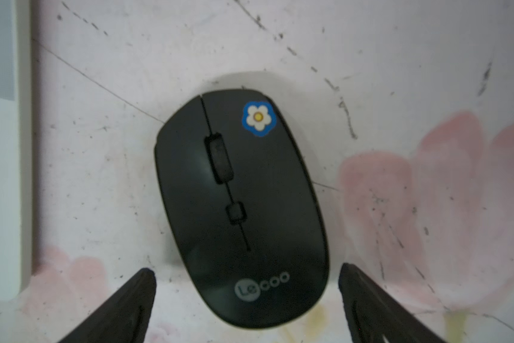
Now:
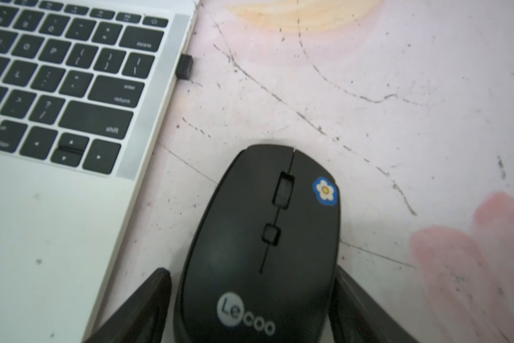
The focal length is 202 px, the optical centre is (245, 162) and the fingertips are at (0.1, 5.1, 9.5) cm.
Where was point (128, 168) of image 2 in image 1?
[2, 84]
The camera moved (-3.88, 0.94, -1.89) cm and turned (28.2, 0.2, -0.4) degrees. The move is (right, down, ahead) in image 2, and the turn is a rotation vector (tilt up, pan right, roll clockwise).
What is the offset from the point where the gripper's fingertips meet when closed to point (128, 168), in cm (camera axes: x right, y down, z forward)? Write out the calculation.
In image 1: (2, 84)
Lens distortion: small
Without the rotation = (2, 84) rotated by (-28.2, -0.2, 0.4) degrees = (16, 185)
Disparity in x = 16 − 128 = -112 px
Pixels from centre = 16 − 245 = -229 px
Depth = (focal length × move right − pixels from centre × move ahead) / disparity = (202 × (-3.88) − (-229) × (-1.89)) / (-112) = (-783.76 − 432.81) / (-112) = -1216.57 / (-112) = 10.9 cm
Right of the camera = (x − centre x) × depth / focal length = (128 − 245) × 10.9 / 202 = -6.3 cm
Down from the camera = (y − centre y) × depth / focal length = (168 − 162) × 10.9 / 202 = 0.3 cm
From the fingertips = (right, down, depth) − fingertips = (-6.3, 0.3, 10.9) − (0.1, 5.1, 9.5) = (-6.4, -4.8, 1.4) cm
If I closed now, would that point be between the fingertips? no
